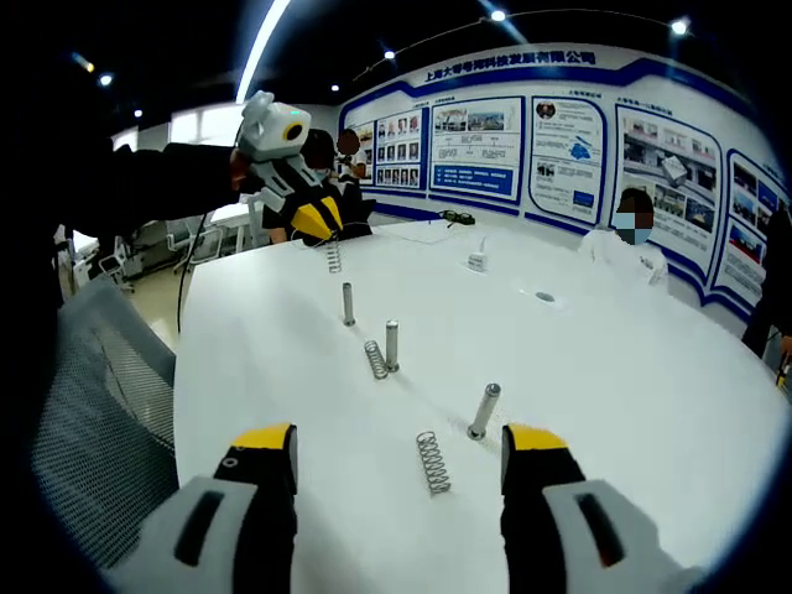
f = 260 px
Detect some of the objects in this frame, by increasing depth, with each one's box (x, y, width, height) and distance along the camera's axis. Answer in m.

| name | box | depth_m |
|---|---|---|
| metal pin | [468, 384, 33, 57] | 0.193 |
| metal pin | [386, 321, 14, 51] | 0.248 |
| metal pin | [343, 282, 12, 45] | 0.348 |
| small white device | [468, 238, 20, 34] | 0.538 |
| black glasses | [438, 210, 37, 18] | 1.091 |

